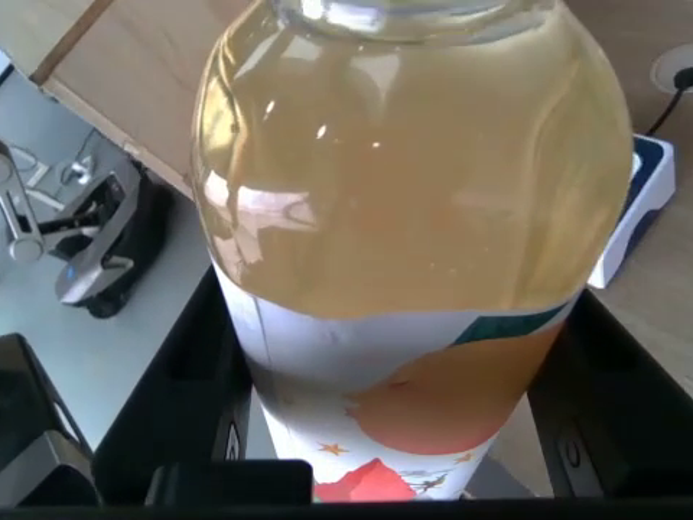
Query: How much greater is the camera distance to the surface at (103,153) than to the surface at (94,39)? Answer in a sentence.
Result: The gap is 1.85 m.
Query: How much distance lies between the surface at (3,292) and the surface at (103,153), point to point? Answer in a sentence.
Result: It comes to 0.90 m.
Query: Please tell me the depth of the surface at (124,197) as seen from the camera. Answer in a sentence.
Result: I'd estimate 1.84 m.
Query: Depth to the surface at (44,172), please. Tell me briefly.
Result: 2.70 m from the camera.
